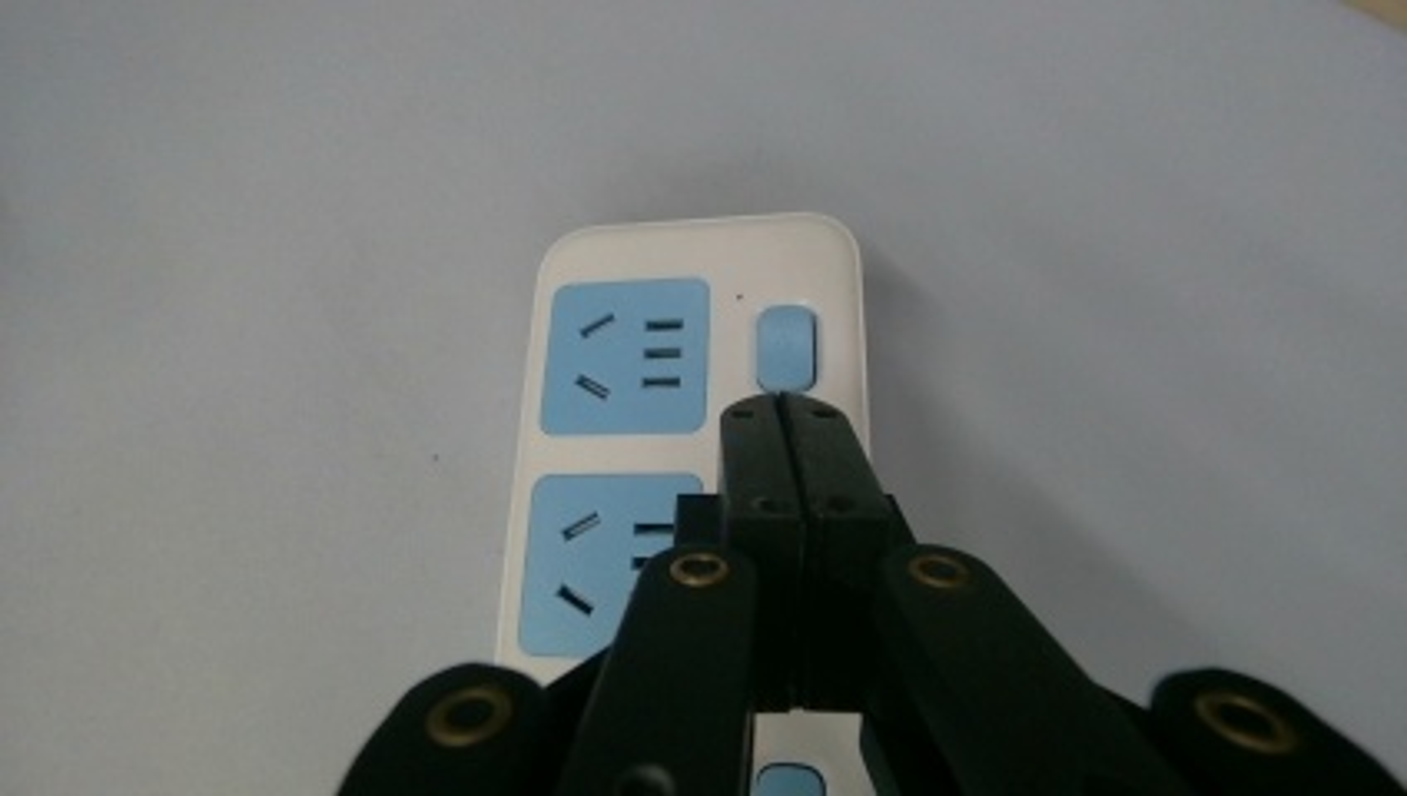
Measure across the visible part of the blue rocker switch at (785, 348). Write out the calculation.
True size ≈ 1.1 cm
Opposite edges: (758, 348), (814, 348)
Apparent size = 814 - 758 = 56 px
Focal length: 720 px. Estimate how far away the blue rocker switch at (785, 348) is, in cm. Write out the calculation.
Distance = focal length * true size / apparent size = 720 * 1.1 / 56 = 14.1 cm
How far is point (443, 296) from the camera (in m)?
0.195
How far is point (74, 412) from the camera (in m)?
0.207
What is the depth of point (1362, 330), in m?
0.149
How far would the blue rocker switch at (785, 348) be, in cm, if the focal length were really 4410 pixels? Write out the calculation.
Distance = focal length * true size / apparent size = 4410 * 1.1 / 56 = 86.6 cm
